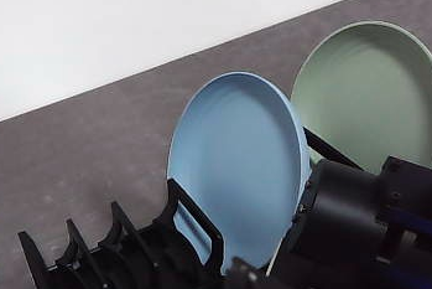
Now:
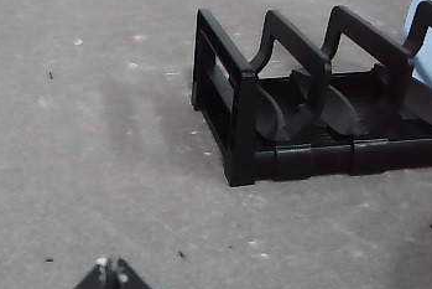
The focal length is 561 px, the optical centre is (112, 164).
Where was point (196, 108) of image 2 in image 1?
out of view
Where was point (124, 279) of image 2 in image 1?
on the gripper
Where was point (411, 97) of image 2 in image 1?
[178, 250]
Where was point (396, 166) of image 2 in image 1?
out of view
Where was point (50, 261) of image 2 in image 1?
out of view
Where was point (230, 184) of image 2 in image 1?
out of view
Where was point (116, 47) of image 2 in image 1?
out of view
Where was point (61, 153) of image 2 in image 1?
out of view
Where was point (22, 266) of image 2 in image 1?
out of view
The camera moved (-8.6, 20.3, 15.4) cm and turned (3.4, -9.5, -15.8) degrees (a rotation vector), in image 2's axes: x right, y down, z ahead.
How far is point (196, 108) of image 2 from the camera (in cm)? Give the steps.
In image 1: out of view, so can't triangulate
Depth ≈ 45.0 cm
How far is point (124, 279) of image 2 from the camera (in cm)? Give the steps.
In image 1: it moves with the camera, so can't triangulate
Depth ≈ 11.7 cm
